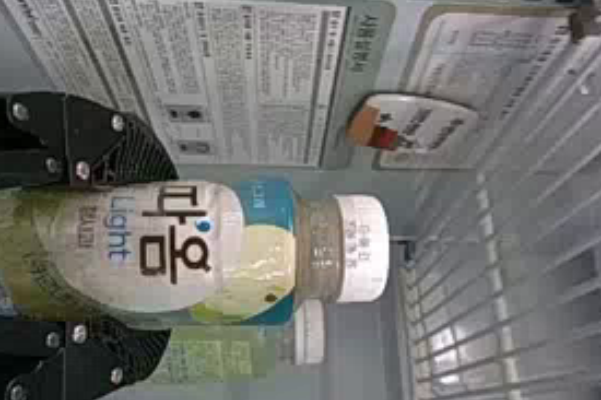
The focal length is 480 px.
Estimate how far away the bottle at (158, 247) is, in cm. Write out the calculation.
Physical span ~ 4.9 cm
Endpoints: (157, 184), (161, 329)
Span in pixels = sqrt((161 - 157)**2 + (329 - 184)**2) = 145 px
Distance from the camera = focal length * physical span / span in pixels = 480 * 4.9 / 145 = 16.2 cm
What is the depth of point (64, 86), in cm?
23.8
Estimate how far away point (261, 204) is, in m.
0.158
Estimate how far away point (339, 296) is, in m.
0.169
